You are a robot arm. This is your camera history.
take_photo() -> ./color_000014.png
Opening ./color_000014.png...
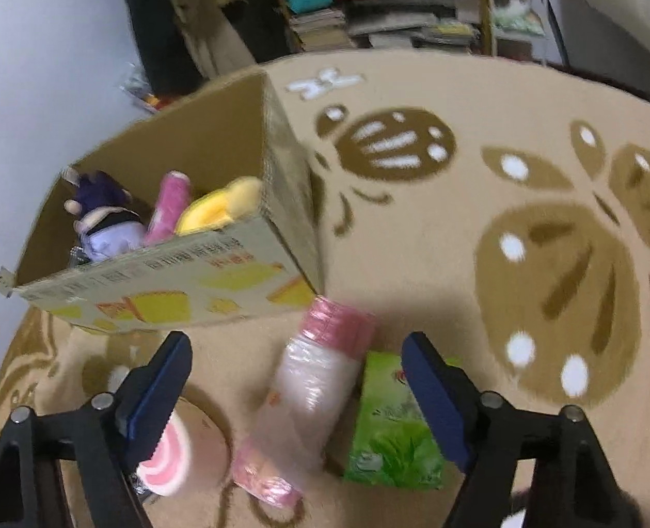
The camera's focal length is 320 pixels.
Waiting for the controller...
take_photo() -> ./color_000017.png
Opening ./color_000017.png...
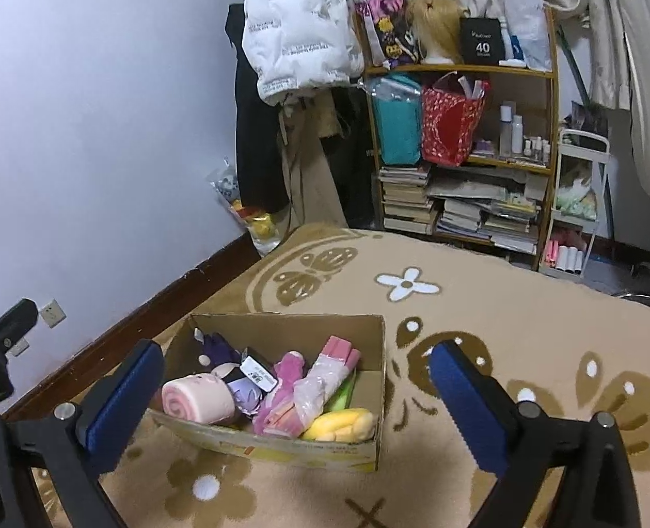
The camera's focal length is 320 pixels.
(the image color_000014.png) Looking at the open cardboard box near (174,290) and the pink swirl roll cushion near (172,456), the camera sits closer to the pink swirl roll cushion.
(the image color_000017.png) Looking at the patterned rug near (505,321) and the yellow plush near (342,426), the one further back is the patterned rug.
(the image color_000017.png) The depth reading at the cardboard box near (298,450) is 0.250 metres.
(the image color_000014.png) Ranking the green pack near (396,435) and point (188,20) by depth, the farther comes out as point (188,20).
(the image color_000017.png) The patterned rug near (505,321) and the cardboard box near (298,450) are 0.353 metres apart.
